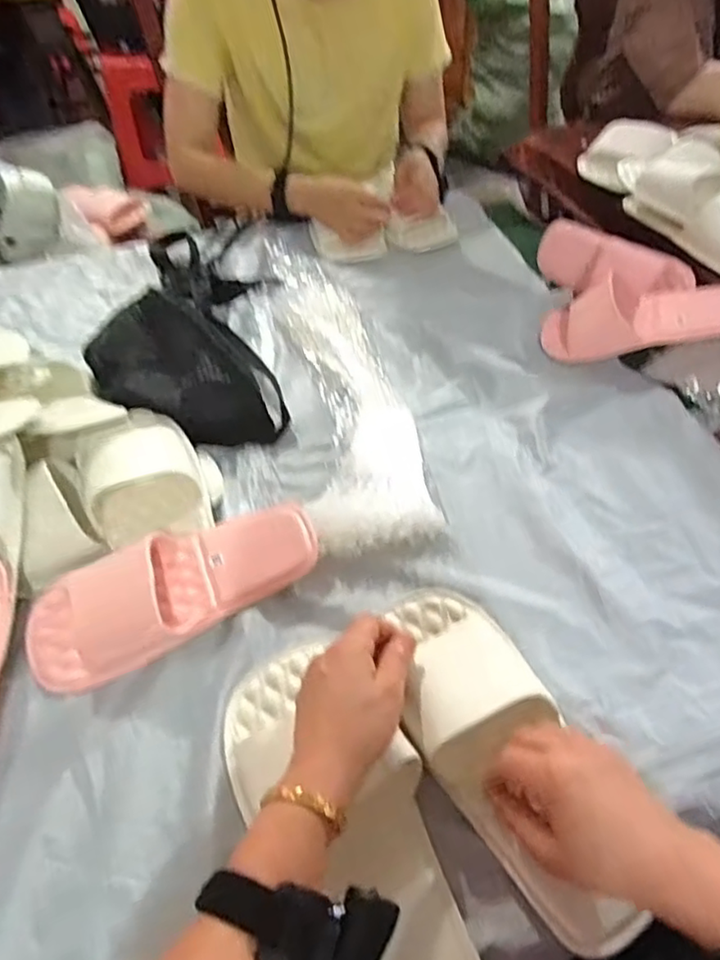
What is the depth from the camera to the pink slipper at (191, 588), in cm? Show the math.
Opposite edges: (26, 656), (313, 525)
Physical size parallel to the image plane: about 26.3 cm
Size in the image = sqrt((313 - 26)^2 + (656 - 525)^2) = 315 px
Focal length: about 640 px
Distance = focal length * physical size / size in the image = 640 * 26.3 / 315 = 53.4 cm
